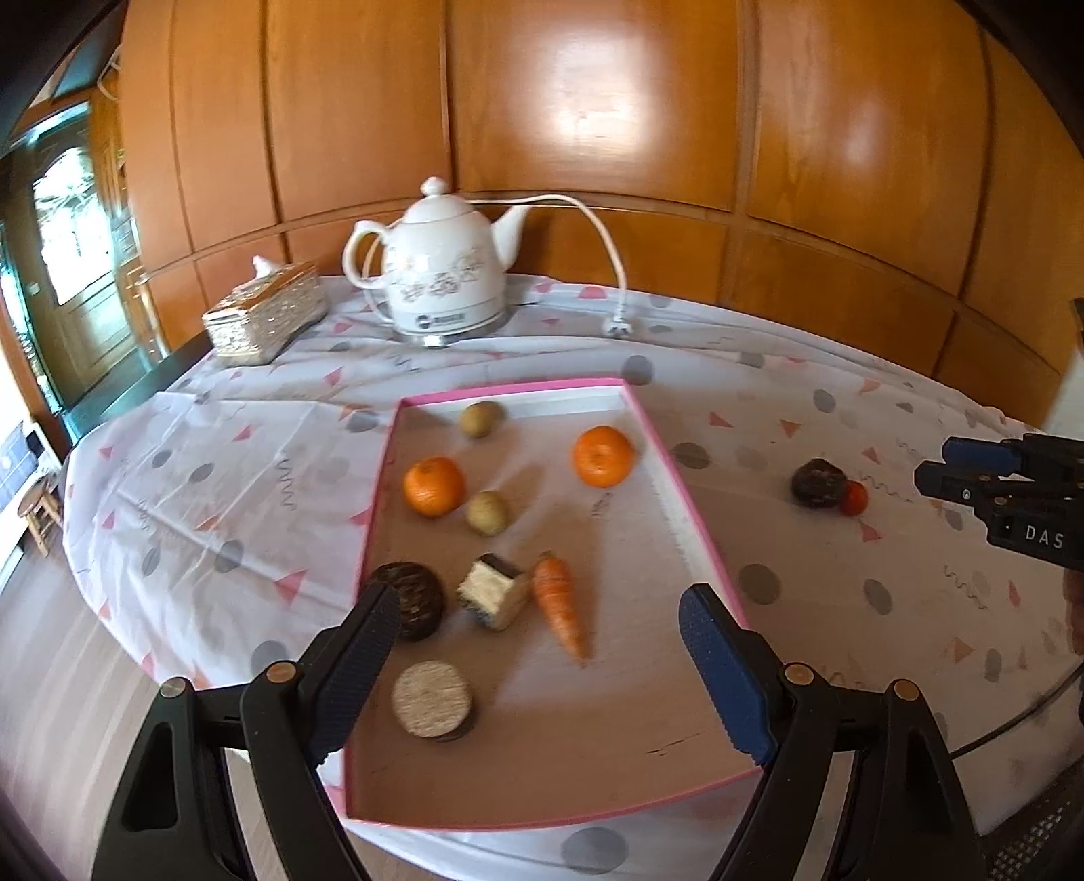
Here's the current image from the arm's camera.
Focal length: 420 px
> Someone sees this photo reflected in a mirror. Which half, left or right, should they look at to find the silver tissue box at <254, 322>?
Right.
> Which would a tape measure from the camera show a bigger reading for, the kettle or the tan fruit at <487, 512>?
The kettle.
> Which direction should the tan fruit at <487, 512> be pushed, toward the camera or away from the camera, so it ends up the same distance from the lens as the kettle?
Away from the camera.
